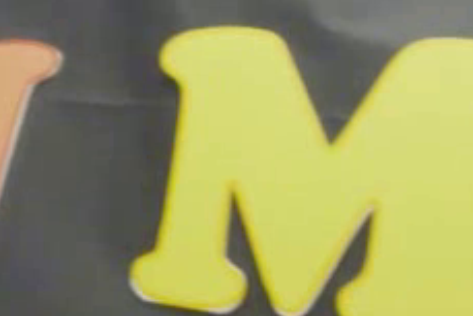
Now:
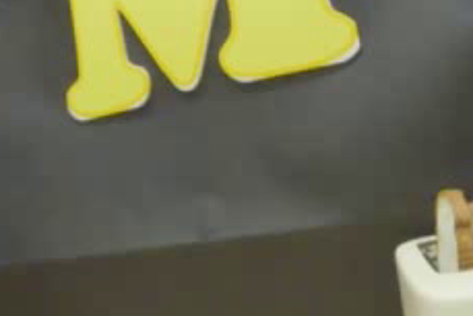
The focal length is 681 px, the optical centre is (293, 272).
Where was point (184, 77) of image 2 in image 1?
[289, 303]
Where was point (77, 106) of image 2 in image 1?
[143, 281]
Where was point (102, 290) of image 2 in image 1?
out of view
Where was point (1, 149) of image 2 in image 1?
[28, 287]
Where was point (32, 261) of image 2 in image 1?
out of view
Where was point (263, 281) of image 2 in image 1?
out of view
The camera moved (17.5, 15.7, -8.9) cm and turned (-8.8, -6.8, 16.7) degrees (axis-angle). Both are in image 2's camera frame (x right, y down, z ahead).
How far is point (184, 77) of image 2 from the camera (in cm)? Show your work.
In image 1: (289, 303)
Lens distortion: too large to triangulate
Depth ≈ 69.4 cm
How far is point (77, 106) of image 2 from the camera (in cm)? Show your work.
In image 1: (143, 281)
Lens distortion: too large to triangulate
Depth ≈ 74.7 cm
